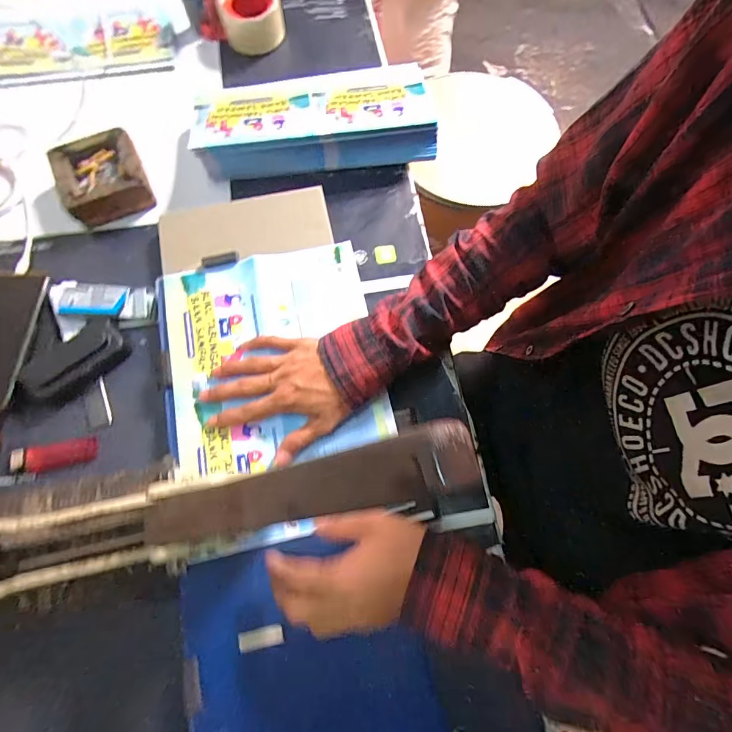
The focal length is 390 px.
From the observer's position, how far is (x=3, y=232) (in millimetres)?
497

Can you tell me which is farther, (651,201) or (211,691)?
(211,691)

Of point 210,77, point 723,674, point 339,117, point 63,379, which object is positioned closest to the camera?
point 723,674

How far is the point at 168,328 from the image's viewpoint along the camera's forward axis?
43.1 centimetres

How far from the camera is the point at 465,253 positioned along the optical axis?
368 mm

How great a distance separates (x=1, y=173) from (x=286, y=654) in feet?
2.26

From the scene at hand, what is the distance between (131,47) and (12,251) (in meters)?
0.35

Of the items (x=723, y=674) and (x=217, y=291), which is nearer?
(x=723, y=674)

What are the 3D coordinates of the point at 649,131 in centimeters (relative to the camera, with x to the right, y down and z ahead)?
(17.3, -14.3, 23.8)

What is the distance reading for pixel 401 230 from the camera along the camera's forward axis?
0.51 meters

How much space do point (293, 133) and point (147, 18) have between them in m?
0.36

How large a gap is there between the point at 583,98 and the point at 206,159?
2029 millimetres

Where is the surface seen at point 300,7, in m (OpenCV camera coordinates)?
(-0.101, -0.558, 0.606)

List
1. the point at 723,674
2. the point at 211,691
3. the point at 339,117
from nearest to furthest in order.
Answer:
the point at 723,674, the point at 211,691, the point at 339,117

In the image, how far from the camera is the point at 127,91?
573 millimetres

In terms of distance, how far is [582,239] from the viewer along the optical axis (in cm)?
32.0

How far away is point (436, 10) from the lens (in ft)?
3.93

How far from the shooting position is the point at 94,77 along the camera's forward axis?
568 millimetres

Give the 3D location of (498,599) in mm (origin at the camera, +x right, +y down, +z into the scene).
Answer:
(89, 157, 261)

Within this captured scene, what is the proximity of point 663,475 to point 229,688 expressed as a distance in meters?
0.40

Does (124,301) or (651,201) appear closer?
(651,201)

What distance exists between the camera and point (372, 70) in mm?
524

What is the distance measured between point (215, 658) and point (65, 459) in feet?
0.84
